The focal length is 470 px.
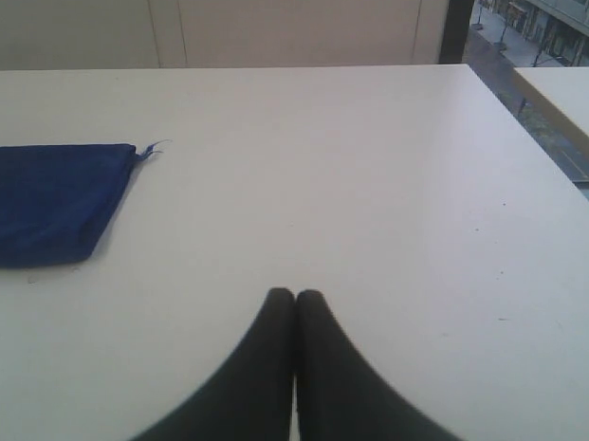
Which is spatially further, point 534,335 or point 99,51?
point 99,51

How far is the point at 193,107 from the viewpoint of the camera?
596 millimetres

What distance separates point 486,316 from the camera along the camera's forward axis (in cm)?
32.1

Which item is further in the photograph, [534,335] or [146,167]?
[146,167]

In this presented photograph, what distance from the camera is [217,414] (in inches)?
2.63

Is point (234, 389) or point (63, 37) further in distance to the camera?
point (63, 37)

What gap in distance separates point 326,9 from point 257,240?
60.7 cm

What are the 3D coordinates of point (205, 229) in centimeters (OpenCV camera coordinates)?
(-7.7, 0.8, 40.2)

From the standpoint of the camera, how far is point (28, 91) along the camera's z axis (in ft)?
2.118

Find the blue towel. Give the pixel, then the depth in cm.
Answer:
(53, 201), 41.1 cm

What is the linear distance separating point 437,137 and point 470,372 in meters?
0.299

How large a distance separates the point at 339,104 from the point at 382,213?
0.232m

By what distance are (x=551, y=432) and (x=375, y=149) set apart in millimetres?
315

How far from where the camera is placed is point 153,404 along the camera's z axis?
0.909 ft

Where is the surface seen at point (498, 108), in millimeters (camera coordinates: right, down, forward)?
(250, -138, 573)

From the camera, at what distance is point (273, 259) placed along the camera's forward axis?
370 millimetres

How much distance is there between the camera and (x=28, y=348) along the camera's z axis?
0.311 meters

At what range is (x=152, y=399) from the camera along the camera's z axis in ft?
0.916
